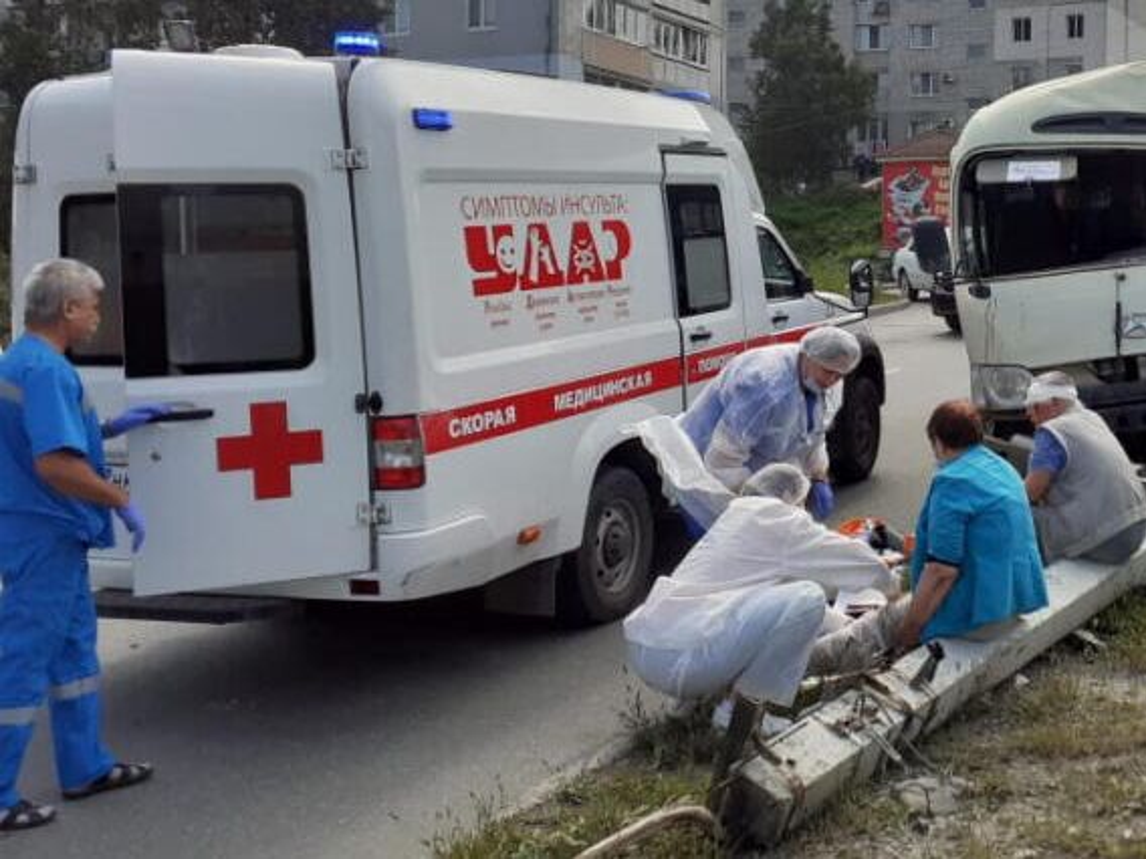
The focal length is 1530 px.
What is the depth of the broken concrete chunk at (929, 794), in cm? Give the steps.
Opposite edges: (893, 793), (961, 802)
True span ≈ 21.7 cm
Apparent span = √((961 − 893)² + (802 − 793)²) = 69 px
Distance = focal length × true span ÷ apparent span = 1530 × 21.7 ÷ 69 = 481.2 cm
